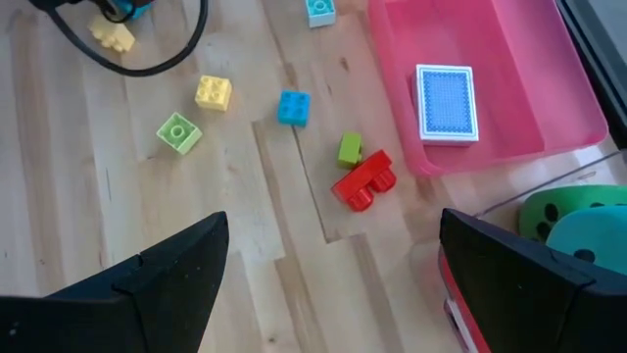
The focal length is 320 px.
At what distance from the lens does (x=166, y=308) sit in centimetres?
6.8

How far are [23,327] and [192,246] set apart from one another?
0.136 feet

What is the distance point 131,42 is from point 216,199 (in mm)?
223

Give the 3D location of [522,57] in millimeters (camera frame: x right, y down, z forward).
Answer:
(256, -141, 385)

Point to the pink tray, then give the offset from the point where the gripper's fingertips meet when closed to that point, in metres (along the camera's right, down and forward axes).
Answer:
(558,118), offset (0.263, -0.080, 0.240)

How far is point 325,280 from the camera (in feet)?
1.069

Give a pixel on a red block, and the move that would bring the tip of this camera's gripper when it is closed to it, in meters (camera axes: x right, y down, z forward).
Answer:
(362, 181), offset (0.040, -0.010, 0.210)

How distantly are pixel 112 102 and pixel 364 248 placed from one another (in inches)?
13.04

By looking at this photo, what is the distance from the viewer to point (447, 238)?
10.3cm

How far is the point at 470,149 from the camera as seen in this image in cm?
36.5

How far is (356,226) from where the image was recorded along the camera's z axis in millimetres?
340

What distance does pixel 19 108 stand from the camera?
36.3 centimetres

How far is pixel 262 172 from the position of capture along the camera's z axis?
13.87 inches

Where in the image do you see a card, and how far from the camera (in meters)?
[446,102], 0.355 meters

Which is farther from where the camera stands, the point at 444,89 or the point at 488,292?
the point at 444,89

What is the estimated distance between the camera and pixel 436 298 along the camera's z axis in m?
0.326

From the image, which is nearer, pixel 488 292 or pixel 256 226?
pixel 488 292

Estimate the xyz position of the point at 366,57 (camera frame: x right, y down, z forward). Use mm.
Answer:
(67, -142, 390)

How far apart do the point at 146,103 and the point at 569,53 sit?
18.09 inches

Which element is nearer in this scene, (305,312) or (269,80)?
(305,312)
